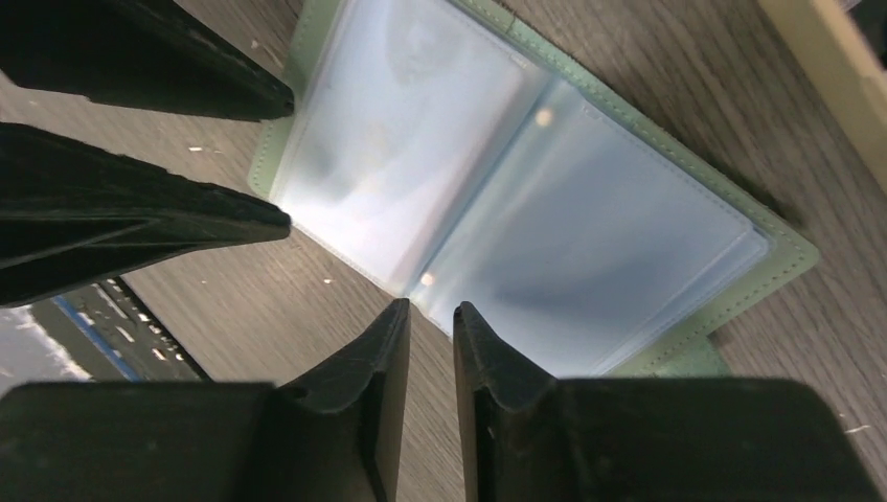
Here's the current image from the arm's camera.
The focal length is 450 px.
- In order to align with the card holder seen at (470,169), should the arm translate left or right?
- Easy: right.
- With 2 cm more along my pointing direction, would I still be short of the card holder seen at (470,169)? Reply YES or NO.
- YES
